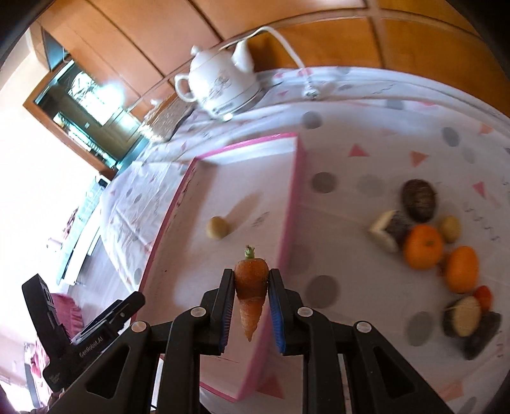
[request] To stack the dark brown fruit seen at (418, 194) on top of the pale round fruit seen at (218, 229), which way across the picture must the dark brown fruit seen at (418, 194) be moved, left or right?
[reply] left
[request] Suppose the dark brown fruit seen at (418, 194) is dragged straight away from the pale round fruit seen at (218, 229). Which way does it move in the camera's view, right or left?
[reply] right
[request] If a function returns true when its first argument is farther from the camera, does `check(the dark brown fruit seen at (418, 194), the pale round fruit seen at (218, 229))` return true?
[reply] no
